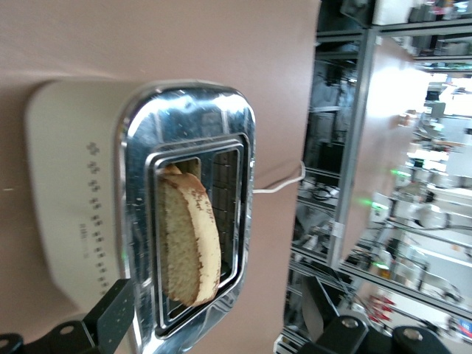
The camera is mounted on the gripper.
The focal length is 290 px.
Q: I need the length of the bread. Roughly is fine.
A: 10 cm
Q: What's the distance to the bread from the camera position? Roughly is fine.
A: 21 cm
Q: What width must the gripper clear to close on the bread? Roughly is fine.
A: 4 cm
Q: Distance of the cream toaster from the lens? Roughly is fine.
A: 22 cm
